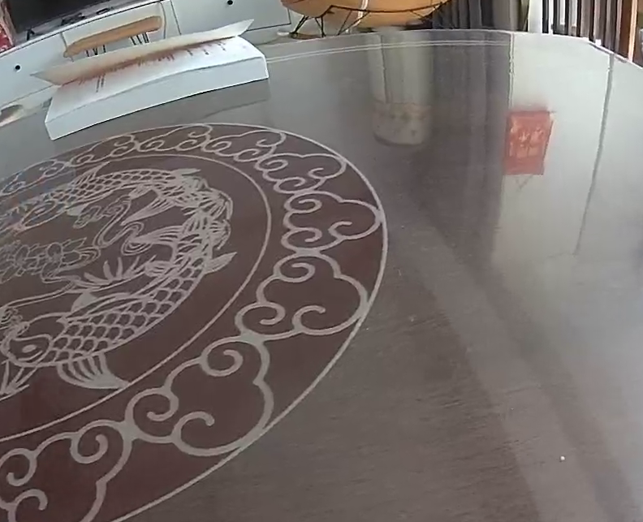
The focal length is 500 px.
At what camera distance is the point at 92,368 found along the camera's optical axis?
188 millimetres

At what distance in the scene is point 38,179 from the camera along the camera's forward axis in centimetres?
35.2

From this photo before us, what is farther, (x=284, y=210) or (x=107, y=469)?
(x=284, y=210)

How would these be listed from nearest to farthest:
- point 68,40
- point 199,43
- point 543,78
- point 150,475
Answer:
1. point 150,475
2. point 543,78
3. point 199,43
4. point 68,40

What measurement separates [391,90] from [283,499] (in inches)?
13.80

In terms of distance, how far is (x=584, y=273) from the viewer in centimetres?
21.9

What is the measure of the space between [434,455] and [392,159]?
0.199 m

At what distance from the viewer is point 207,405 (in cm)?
17.0

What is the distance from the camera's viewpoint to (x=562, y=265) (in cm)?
22.3

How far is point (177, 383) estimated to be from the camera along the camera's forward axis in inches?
7.04

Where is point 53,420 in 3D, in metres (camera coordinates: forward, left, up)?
(0.167, 0.104, -0.059)

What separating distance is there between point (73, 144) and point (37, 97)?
2.565 meters

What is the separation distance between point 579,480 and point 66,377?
20.1 centimetres

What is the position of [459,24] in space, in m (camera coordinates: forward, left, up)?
(2.332, -0.744, 1.249)

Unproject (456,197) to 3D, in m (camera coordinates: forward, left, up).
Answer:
(0.269, -0.074, 0.037)

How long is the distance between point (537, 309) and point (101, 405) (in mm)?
183

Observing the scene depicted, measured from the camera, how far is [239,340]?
19.4cm

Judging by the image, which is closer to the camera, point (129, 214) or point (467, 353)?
point (467, 353)

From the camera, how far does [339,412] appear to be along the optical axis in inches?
6.50

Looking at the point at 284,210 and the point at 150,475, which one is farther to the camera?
the point at 284,210

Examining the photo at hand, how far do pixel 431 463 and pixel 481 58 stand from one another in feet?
1.535

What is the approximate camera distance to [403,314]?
0.200 m

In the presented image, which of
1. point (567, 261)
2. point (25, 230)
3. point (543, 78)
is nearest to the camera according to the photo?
point (567, 261)
